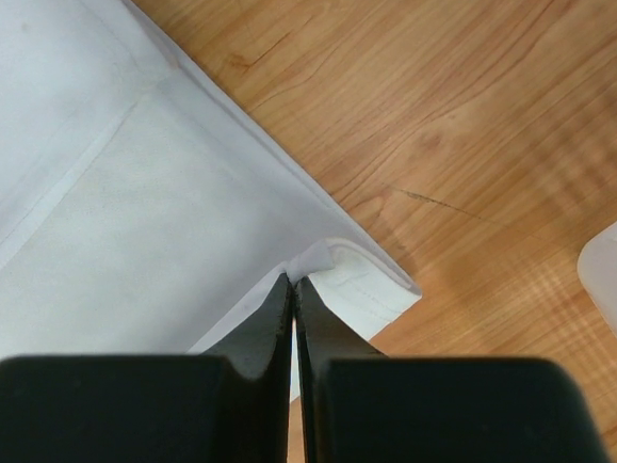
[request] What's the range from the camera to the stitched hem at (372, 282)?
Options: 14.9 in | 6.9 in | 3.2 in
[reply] 6.9 in
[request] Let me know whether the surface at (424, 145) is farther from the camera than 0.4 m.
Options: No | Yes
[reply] No
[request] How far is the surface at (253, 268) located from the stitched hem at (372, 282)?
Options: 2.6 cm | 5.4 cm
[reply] 5.4 cm
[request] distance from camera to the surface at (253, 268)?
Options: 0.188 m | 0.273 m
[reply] 0.188 m
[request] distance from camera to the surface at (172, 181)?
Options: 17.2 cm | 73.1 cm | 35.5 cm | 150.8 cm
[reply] 17.2 cm
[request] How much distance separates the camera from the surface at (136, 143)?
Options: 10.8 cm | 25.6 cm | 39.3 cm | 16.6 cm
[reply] 16.6 cm
